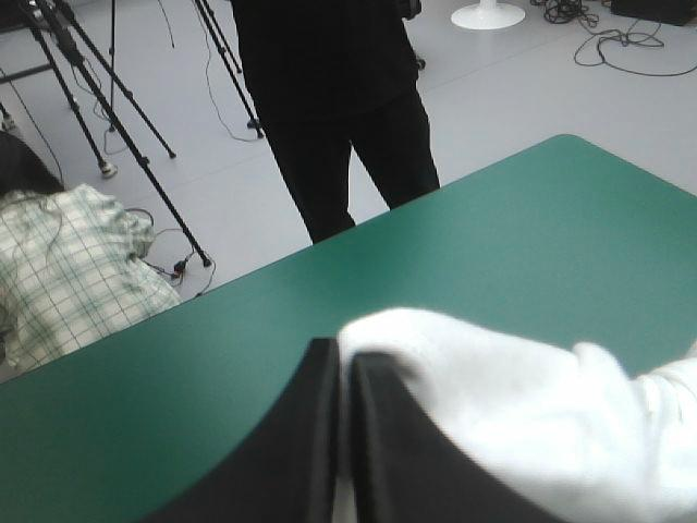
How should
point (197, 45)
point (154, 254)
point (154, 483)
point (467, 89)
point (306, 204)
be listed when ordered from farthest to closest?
1. point (197, 45)
2. point (467, 89)
3. point (154, 254)
4. point (306, 204)
5. point (154, 483)

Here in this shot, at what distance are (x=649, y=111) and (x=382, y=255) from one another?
2213mm

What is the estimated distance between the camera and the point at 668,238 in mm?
792

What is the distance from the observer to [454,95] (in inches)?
111.33

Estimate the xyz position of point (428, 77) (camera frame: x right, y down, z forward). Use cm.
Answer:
(47.1, -87.7, 301.7)

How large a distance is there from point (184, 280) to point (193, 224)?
32.4 centimetres

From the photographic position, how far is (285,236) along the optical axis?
6.853 feet

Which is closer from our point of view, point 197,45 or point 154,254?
point 154,254

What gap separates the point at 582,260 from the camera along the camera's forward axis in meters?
0.781

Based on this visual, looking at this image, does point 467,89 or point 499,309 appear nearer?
point 499,309

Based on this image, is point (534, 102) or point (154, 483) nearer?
point (154, 483)

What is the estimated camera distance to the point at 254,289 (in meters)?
0.822

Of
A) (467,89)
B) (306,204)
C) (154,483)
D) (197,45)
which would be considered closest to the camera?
(154,483)

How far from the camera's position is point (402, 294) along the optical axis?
774mm

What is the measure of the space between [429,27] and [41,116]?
243.8cm

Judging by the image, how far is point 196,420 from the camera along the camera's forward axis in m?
0.661

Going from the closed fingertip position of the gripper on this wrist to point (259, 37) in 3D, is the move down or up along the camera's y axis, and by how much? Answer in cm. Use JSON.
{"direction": "up", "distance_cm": 39.8}

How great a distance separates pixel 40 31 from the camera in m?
2.155

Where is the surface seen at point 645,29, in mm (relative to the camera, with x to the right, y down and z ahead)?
(1763, -1201, 3188)

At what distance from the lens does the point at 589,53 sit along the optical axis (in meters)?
3.033

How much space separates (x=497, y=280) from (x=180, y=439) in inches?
18.42

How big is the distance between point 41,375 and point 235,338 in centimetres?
26.6

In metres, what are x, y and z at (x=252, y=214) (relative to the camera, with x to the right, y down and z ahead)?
(-0.380, -0.085, 2.222)

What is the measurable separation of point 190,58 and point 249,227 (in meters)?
1.930

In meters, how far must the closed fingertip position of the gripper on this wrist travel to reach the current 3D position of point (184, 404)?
0.621

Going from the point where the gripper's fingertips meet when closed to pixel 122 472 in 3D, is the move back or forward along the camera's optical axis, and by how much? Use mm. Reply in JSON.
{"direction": "forward", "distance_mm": 501}

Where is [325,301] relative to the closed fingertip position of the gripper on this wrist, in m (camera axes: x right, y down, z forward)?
(-0.029, 0.066, 0.664)
